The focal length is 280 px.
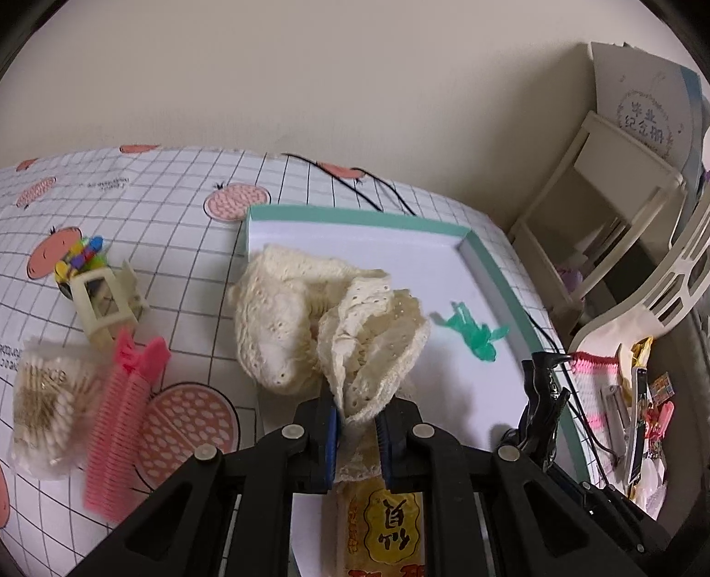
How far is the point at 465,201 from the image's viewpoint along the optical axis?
455mm

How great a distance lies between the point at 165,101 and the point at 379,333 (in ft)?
1.375

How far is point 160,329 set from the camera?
14.5cm

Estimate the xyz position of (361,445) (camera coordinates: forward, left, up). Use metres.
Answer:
(0.094, -0.003, -0.059)

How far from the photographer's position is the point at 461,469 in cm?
5.8

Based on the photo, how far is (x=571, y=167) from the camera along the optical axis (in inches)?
14.17

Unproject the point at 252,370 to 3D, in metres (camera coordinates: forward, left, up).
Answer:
(0.110, 0.043, -0.034)

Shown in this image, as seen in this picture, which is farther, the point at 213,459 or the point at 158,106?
the point at 158,106

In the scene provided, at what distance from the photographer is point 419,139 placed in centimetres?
36.8

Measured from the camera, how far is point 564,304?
341 mm

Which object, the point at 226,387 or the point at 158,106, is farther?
the point at 158,106

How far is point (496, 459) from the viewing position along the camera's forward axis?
0.061 metres

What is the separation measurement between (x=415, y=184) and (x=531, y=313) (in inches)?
10.38

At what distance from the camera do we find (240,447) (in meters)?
0.122

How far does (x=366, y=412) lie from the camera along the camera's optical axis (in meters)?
0.090

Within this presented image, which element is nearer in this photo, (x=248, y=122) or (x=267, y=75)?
(x=267, y=75)

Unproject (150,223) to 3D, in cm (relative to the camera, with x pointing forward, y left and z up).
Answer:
(19.4, 17.7, 6.0)

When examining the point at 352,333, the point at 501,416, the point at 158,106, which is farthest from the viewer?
the point at 158,106

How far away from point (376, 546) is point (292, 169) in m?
0.353

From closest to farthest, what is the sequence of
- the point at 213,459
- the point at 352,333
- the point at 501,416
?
the point at 213,459, the point at 352,333, the point at 501,416

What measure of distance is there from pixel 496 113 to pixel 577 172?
0.204 metres

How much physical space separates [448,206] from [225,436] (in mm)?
384

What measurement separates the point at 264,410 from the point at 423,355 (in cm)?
11.6
